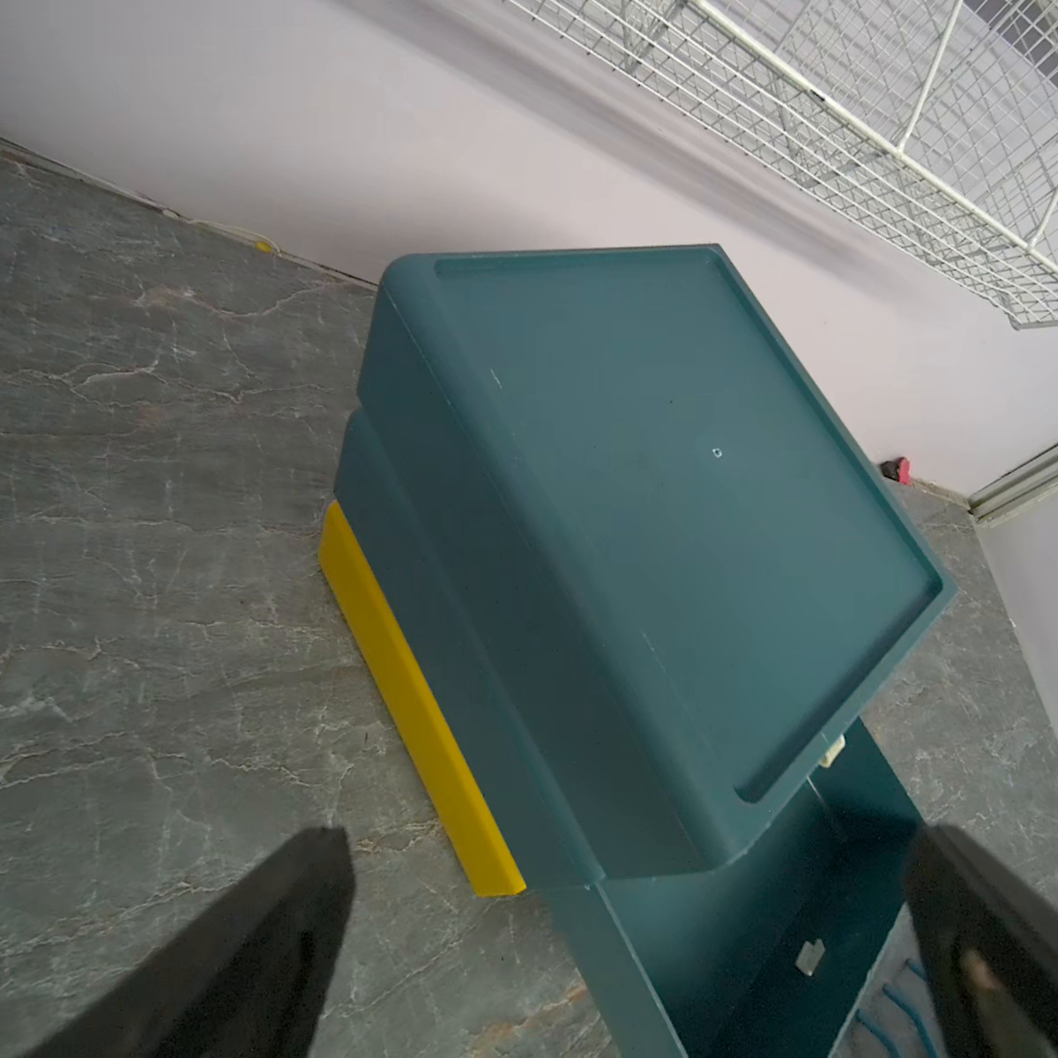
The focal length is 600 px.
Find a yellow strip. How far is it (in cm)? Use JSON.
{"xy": [391, 659], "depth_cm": 30.7}
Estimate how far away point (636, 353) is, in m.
0.239
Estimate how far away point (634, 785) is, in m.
0.176
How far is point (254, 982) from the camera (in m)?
0.076
